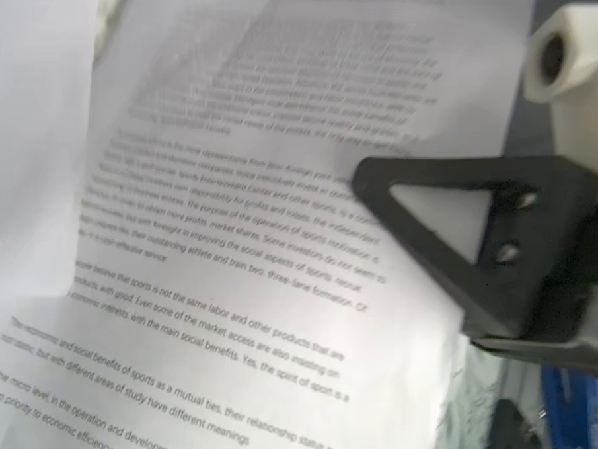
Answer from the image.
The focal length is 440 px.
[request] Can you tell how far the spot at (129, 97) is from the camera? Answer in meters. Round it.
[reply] Around 0.24 meters.
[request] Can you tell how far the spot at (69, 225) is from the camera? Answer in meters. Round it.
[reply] Around 0.21 meters.
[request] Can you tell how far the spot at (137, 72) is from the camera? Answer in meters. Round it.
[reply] Around 0.25 meters.
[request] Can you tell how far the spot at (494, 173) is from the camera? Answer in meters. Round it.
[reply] Around 0.18 meters.
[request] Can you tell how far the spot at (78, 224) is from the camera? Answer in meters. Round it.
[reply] Around 0.22 meters.
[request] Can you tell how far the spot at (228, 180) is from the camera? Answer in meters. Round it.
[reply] Around 0.20 meters.
